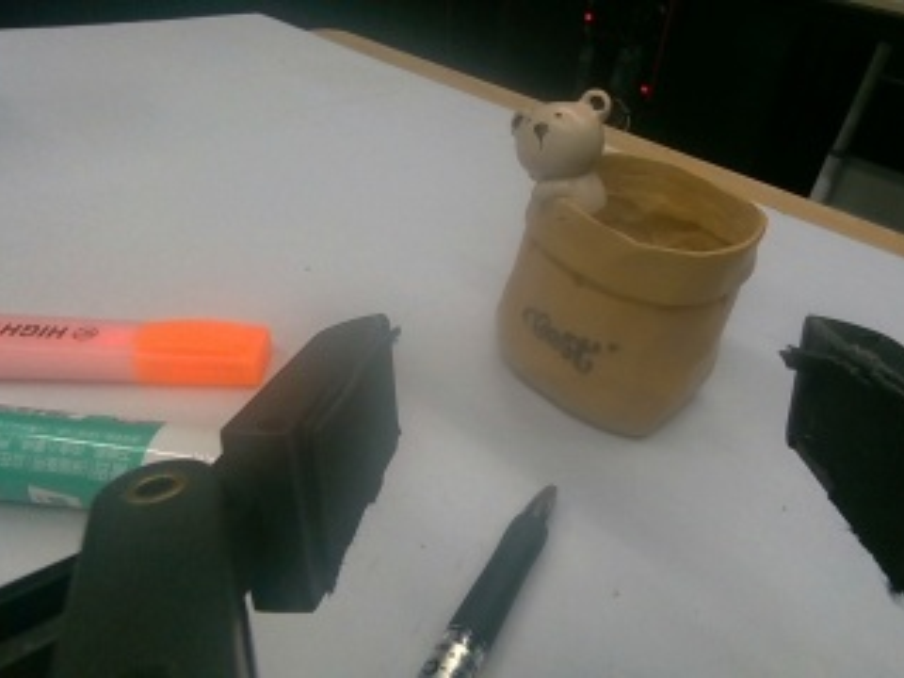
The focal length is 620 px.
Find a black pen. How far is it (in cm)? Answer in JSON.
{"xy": [526, 535], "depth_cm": 17.9}
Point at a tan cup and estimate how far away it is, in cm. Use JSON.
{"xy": [631, 272], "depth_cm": 18.4}
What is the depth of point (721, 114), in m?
1.727
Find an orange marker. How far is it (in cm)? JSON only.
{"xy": [1, 346], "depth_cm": 20.0}
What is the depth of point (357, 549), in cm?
17.3
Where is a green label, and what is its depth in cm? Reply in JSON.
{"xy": [26, 456], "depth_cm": 15.8}
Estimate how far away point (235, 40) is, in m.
0.561
